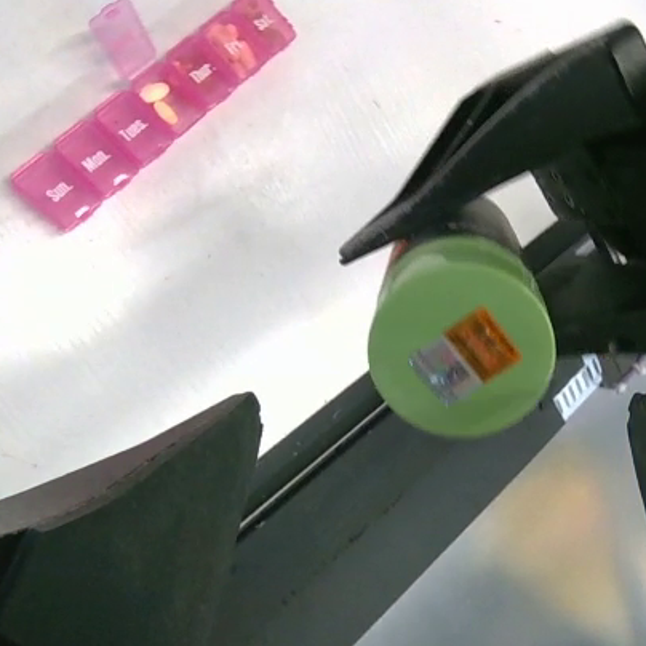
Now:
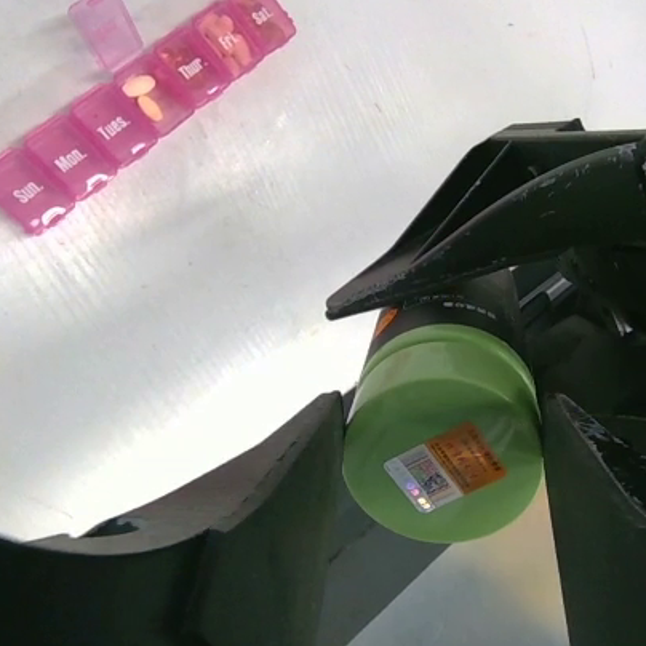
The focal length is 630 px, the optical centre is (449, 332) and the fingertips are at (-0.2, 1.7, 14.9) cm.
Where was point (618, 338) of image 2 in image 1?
[613, 264]
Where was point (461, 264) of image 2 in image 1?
[460, 187]
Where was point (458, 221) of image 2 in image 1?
[455, 150]
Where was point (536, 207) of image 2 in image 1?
[523, 117]
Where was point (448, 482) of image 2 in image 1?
[468, 370]
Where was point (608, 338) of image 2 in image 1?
[604, 264]
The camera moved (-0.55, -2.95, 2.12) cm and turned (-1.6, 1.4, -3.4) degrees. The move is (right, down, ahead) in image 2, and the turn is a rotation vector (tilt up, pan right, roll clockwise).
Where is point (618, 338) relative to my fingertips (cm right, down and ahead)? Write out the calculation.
In image 1: (613, 264)
Lens distortion: small
Corrected for the turn = (613, 264) rotated by (1.6, -1.4, 3.4) degrees = (601, 256)
Shift in y = 256 − 338 = -82 px
Pixels from centre = 256 − 332 = -76 px
Depth = (focal length × move down − pixels from centre × move ahead) ÷ shift = (630 × (-2.95) − (-76) × 2.12) ÷ (-82) = (-1858.5 − (-161.12)) ÷ (-82) = -1697.38 ÷ (-82) = 20.7 cm
Right of the camera = (x − centre x) × depth ÷ focal length = (618 − 449) × 20.7 ÷ 630 = 5.6 cm
Down from the camera = (y − centre y) × depth ÷ focal length = (338 − 332) × 20.7 ÷ 630 = 0.2 cm
Offset = (right, down, depth) − fingertips = (5.6, 0.2, 20.7) − (-0.2, 1.7, 14.9) = (5.8, -1.5, 5.8) cm
Is that point where the fingertips would close? no
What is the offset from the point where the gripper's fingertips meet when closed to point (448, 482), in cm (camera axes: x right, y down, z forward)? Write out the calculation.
In image 1: (468, 370)
Lens distortion: small
Corrected for the turn = (468, 370) rotated by (1.6, -1.4, 3.4) degrees = (451, 353)
Shift in y = 353 − 482 = -129 px
Pixels from centre = 353 − 332 = 21 px
Depth = (focal length × move down − pixels from centre × move ahead) ÷ shift = (630 × (-2.95) − 21 × 2.12) ÷ (-129) = (-1858.5 − 44.52) ÷ (-129) = -1903.02 ÷ (-129) = 14.8 cm
Right of the camera = (x − centre x) × depth ÷ focal length = (448 − 449) × 14.8 ÷ 630 = 0.0 cm
Down from the camera = (y − centre y) × depth ÷ focal length = (482 − 332) × 14.8 ÷ 630 = 3.5 cm
Offset = (right, down, depth) − fingertips = (0.0, 3.5, 14.8) − (-0.2, 1.7, 14.9) = (0.2, 1.8, -0.1) cm
Is that point where the fingertips would close? yes
